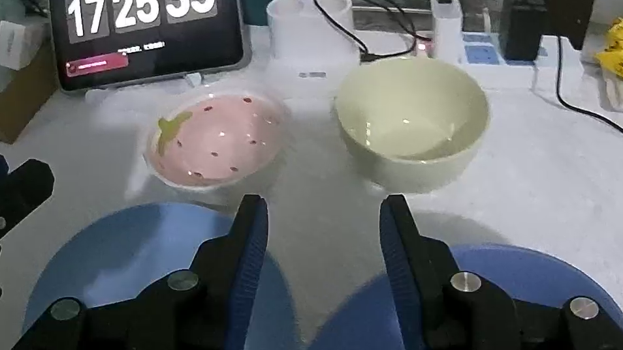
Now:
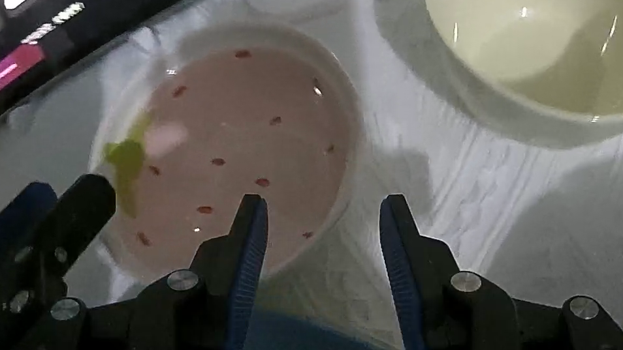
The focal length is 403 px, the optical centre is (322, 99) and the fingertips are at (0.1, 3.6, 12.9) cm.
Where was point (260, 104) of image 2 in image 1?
[247, 130]
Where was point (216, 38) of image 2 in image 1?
[236, 88]
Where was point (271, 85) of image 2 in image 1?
[257, 122]
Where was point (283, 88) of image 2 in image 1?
[262, 126]
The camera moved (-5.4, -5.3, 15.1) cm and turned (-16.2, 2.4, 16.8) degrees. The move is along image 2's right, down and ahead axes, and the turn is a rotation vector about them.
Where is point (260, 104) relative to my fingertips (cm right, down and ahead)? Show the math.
Same point in image 1: (247, 130)
Lens distortion: small
Without the rotation = (247, 130) rotated by (16.2, -2.4, -16.8) degrees = (224, 40)
Disparity in y = 40 − 104 = -64 px
Pixels from centre = 40 − 99 = -59 px
Depth = (focal length × move down − pixels from centre × move ahead) / disparity = (403 × (-5.3) − (-59) × 15.1) / (-64) = (-2135.9 − (-890.9)) / (-64) = -1245 / (-64) = 19.5 cm
Right of the camera = (x − centre x) × depth / focal length = (260 − 322) × 19.5 / 403 = -3.0 cm
Down from the camera = (y − centre y) × depth / focal length = (104 − 99) × 19.5 / 403 = 0.2 cm
From the fingertips = (right, down, depth) − fingertips = (-3.0, 0.2, 19.5) − (0.1, 3.6, 12.9) = (-3.1, -3.4, 6.6) cm
If I closed now, would that point be between the fingertips? no
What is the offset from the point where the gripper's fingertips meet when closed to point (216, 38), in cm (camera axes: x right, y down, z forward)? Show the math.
Same point in image 1: (236, 88)
Lens distortion: small
Without the rotation = (236, 88) rotated by (16.2, -2.4, -16.8) degrees = (198, 1)
Disparity in y = 1 − 38 = -37 px
Pixels from centre = 1 − 99 = -98 px
Depth = (focal length × move down − pixels from centre × move ahead) / disparity = (403 × (-5.3) − (-98) × 15.1) / (-37) = (-2135.9 − (-1479.8)) / (-37) = -656.1 / (-37) = 17.7 cm
Right of the camera ≈ -4.8 cm
Down from the camera ≈ -2.8 cm
From the fingertips = (right, down, depth) − fingertips = (-4.8, -2.8, 17.7) − (0.1, 3.6, 12.9) = (-4.9, -6.4, 4.8) cm
If I closed now, would that point be between the fingertips? no
